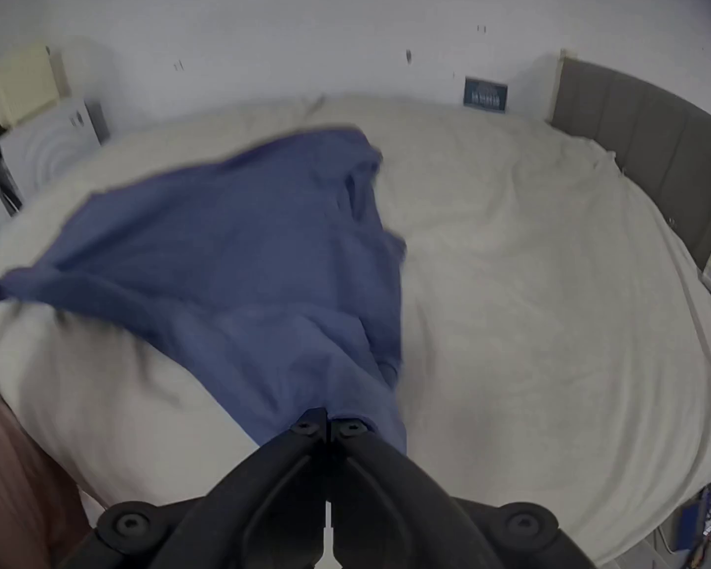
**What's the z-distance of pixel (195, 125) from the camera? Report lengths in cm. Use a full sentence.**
From the lens, pixel (195, 125) is about 71.7 cm away.

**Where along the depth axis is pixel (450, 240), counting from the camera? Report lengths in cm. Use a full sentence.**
Pixel (450, 240) lies at roughly 30.2 cm from the camera.

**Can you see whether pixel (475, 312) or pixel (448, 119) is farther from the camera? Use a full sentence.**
Of the two, pixel (475, 312) and pixel (448, 119), the farther is pixel (448, 119).

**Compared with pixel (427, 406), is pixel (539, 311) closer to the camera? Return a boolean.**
false

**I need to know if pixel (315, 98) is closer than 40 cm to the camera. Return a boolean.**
false

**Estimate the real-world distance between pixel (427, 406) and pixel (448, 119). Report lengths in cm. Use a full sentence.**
A straight line from pixel (427, 406) to pixel (448, 119) would be 73.6 cm long.

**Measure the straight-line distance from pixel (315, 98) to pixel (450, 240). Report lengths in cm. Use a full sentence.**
The distance separating pixel (315, 98) and pixel (450, 240) is roughly 83.9 cm.

